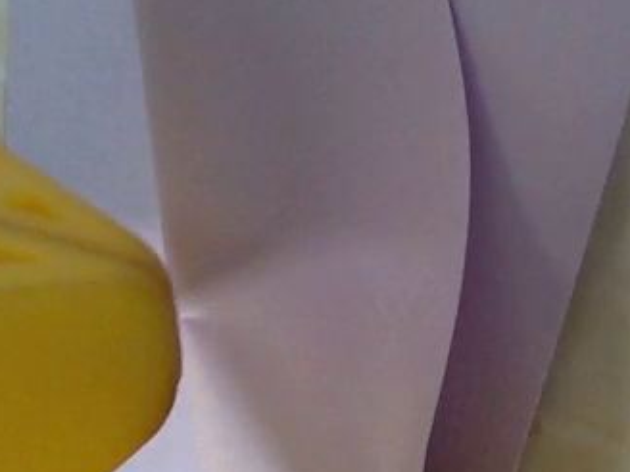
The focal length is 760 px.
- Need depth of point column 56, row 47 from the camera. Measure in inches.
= 4.5
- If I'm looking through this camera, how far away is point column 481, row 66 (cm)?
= 7.2
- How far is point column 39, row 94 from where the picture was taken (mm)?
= 121
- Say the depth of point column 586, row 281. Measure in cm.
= 6.9
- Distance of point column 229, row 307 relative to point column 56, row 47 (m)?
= 0.047
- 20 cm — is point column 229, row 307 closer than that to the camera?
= Yes
